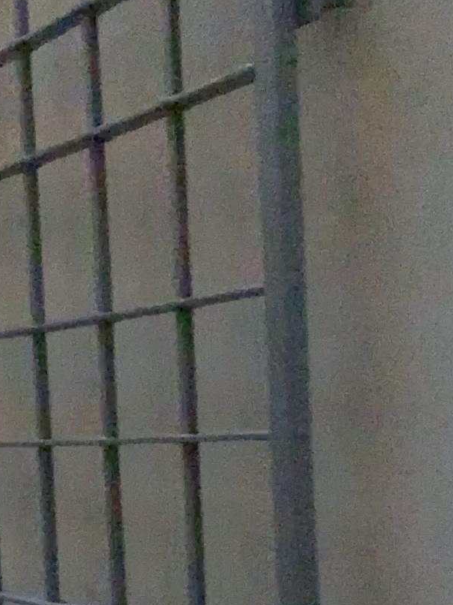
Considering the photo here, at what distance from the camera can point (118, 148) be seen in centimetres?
150

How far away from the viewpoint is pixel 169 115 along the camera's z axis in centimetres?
144

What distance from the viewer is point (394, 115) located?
3.99 ft

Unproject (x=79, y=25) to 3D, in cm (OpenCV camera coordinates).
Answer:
(-19, -35, 159)

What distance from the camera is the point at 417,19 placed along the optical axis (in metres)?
1.20

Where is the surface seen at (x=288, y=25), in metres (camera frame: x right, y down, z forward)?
(0.06, -0.27, 1.24)

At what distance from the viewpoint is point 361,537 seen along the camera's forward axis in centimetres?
123

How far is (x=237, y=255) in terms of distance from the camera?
1.37 m

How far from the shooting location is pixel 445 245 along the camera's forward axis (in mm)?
1166

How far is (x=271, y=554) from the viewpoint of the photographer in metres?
1.24

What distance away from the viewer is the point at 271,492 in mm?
1242
